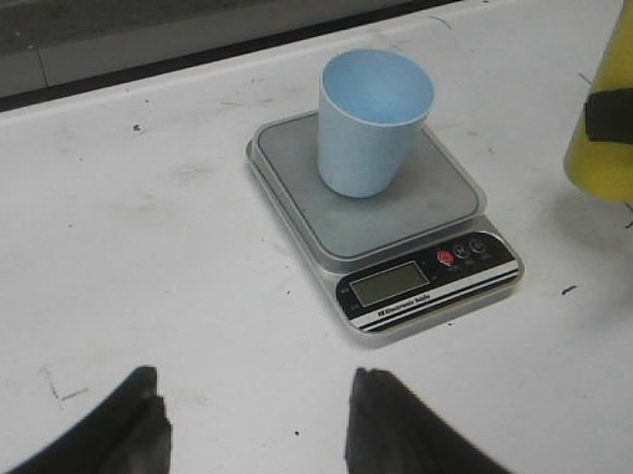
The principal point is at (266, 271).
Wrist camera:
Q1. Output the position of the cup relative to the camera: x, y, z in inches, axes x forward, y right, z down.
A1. (17.0, 3.1, -4.9)

